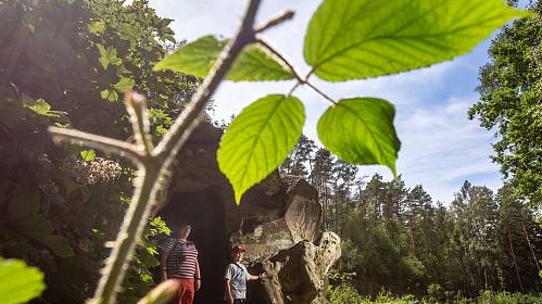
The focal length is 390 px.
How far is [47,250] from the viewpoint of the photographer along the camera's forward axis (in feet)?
5.85

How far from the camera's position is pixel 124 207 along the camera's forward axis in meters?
2.41

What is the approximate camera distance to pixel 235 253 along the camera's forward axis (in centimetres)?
695

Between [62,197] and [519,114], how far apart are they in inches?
594

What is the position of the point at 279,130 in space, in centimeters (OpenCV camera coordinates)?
(1, -2, 34)

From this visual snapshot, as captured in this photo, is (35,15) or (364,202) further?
(364,202)

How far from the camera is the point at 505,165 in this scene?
48.7 feet

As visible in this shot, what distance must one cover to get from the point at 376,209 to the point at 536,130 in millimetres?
34785

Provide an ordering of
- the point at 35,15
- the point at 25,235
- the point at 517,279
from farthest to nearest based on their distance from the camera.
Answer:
the point at 517,279, the point at 35,15, the point at 25,235

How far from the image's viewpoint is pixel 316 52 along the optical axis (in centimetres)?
27

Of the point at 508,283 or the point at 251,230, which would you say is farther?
the point at 508,283

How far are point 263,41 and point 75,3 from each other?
106 inches

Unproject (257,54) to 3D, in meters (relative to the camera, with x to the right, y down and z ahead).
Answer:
(-0.01, -0.08, 0.30)

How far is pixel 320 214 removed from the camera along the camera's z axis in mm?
12481

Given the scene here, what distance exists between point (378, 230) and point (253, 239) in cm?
2963

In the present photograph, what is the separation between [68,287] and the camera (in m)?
1.85

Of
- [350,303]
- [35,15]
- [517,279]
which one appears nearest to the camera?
[35,15]

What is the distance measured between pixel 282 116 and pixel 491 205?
167ft

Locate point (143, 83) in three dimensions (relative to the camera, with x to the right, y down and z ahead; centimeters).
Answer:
(-96, -52, 299)

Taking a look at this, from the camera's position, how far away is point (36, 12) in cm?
224

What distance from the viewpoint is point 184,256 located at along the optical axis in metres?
5.79

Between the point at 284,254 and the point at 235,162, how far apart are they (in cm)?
966

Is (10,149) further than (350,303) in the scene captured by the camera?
No
